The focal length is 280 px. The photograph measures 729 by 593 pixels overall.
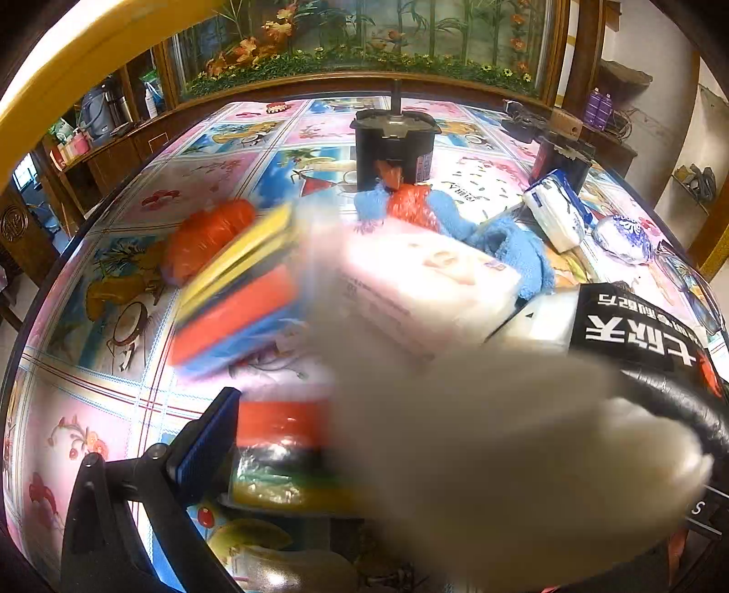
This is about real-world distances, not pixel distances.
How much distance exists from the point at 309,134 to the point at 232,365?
0.308 metres

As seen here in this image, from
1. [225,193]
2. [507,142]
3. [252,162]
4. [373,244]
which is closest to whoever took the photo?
[373,244]

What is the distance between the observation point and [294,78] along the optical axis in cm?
85.9

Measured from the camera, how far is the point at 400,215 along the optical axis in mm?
145

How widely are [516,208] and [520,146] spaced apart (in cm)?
25.2

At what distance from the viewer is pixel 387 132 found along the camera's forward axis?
0.158 meters

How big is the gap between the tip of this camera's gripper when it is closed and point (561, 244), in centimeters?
16.9

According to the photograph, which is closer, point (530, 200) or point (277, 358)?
point (277, 358)

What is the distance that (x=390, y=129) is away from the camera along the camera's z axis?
15.9 centimetres

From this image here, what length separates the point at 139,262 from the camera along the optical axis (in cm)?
16.6

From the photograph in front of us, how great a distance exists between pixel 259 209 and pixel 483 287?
17.9 centimetres

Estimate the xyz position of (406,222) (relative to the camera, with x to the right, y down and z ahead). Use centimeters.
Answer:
(2.1, -4.2, 13.4)

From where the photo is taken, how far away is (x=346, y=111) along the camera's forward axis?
374mm

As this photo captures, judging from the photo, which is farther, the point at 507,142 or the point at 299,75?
the point at 299,75

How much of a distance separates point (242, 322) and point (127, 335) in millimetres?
108

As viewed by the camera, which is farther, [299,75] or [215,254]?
[299,75]

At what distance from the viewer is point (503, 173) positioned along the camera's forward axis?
9.79 inches

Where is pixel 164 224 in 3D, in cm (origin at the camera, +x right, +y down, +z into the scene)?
(-17.7, -7.3, 19.4)

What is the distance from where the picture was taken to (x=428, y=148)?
0.561ft

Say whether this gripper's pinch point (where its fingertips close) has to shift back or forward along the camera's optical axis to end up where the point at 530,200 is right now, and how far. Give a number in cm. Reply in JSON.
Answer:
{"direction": "forward", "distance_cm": 3.8}

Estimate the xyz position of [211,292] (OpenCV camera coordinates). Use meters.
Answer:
(-0.066, -0.007, 0.108)

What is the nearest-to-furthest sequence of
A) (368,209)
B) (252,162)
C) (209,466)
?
1. (209,466)
2. (368,209)
3. (252,162)

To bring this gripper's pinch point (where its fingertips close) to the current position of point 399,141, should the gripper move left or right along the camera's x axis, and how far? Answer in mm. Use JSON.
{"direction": "right", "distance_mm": 24}

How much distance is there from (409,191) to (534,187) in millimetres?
106

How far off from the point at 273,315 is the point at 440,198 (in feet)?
0.351

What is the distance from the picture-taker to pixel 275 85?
0.872 meters

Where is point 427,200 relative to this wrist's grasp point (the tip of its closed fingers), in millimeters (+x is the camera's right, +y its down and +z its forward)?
(35, -93, 11)
